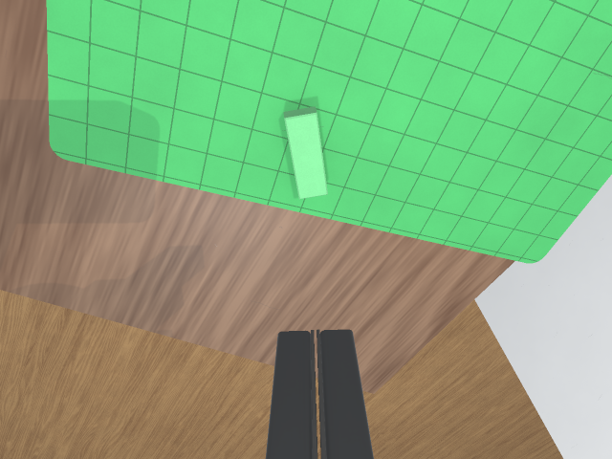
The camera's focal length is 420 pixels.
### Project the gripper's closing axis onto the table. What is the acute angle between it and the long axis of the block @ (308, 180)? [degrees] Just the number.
84

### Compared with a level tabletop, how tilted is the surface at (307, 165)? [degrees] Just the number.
0

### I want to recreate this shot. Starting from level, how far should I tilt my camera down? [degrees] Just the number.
54

